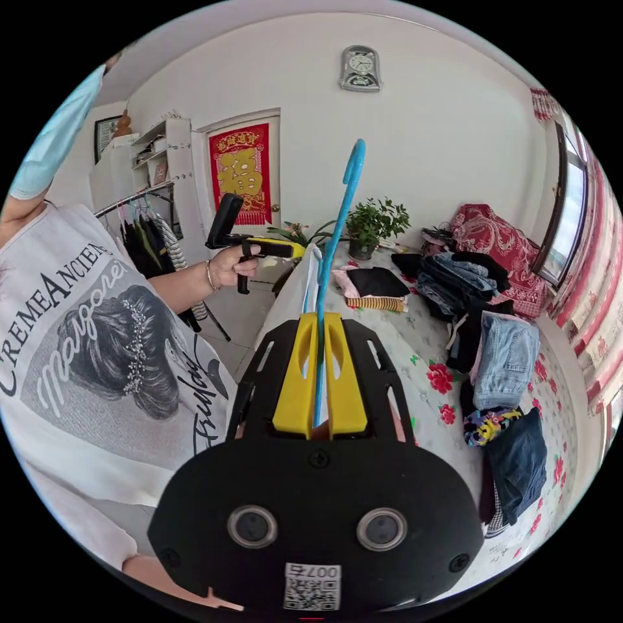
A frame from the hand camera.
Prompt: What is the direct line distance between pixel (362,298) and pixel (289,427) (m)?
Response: 0.859 metres

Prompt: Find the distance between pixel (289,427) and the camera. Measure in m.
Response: 0.058 metres

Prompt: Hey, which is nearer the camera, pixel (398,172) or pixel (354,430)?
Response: pixel (354,430)

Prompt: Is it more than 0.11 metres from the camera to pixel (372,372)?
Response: no

